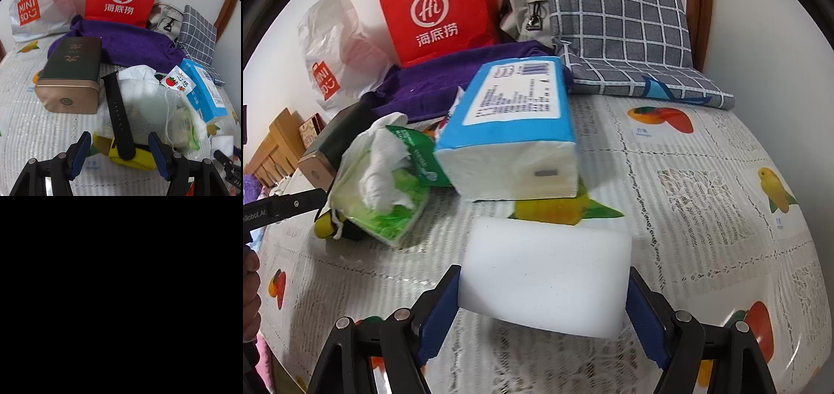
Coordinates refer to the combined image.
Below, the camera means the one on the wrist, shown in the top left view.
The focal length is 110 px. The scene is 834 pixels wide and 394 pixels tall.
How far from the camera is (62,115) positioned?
149 millimetres

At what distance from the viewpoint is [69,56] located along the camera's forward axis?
132 millimetres

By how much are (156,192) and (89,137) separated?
0.419 feet

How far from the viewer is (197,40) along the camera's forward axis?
1.074ft

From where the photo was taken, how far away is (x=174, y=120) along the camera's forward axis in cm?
12.8

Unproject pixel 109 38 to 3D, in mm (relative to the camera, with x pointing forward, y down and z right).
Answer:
(302, -183, -34)

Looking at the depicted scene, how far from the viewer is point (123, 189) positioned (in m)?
0.11

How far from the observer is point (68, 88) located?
0.11 meters

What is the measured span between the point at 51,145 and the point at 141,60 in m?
0.23

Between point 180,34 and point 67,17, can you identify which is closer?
point 67,17

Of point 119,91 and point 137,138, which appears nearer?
point 137,138

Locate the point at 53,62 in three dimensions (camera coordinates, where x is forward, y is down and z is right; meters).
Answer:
(0.122, -0.048, -0.087)

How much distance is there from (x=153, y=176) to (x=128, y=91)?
12.9 cm

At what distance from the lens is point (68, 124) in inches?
5.64

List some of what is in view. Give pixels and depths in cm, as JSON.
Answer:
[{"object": "black strap", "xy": [119, 116], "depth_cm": 13.5}]

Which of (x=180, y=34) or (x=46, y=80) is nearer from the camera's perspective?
(x=46, y=80)

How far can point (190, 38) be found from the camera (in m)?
0.32

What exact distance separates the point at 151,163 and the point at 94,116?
0.10m
